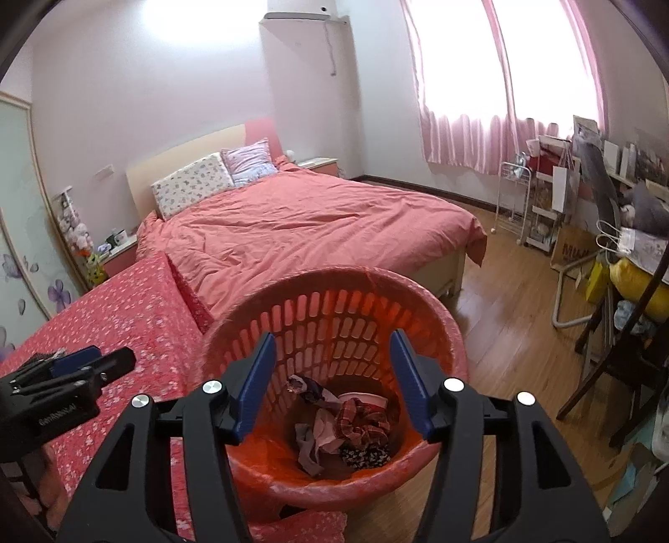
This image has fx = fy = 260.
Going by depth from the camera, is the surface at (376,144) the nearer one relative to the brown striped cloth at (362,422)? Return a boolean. False
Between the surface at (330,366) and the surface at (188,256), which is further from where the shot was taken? The surface at (188,256) is further away.
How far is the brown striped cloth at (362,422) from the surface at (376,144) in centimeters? Just about 278.8cm.
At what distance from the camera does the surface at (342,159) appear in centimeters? 271.3cm or so.
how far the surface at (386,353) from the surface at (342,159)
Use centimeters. I get 275.0cm.
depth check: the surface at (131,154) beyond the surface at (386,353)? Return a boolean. True
